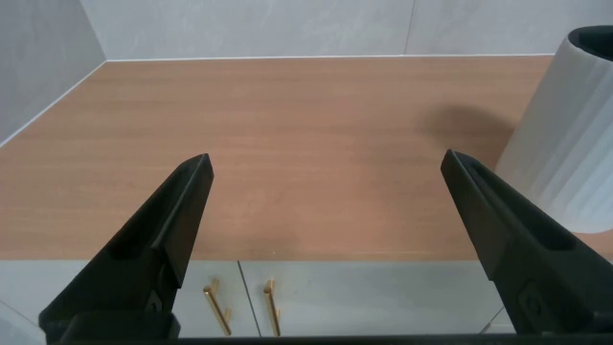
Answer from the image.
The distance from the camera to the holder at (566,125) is 33 cm.
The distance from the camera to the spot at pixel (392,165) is 49 cm.
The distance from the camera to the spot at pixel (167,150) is 52 cm.
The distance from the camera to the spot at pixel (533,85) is 69 cm.
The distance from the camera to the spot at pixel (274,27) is 77 cm.
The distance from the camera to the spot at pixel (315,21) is 76 cm.
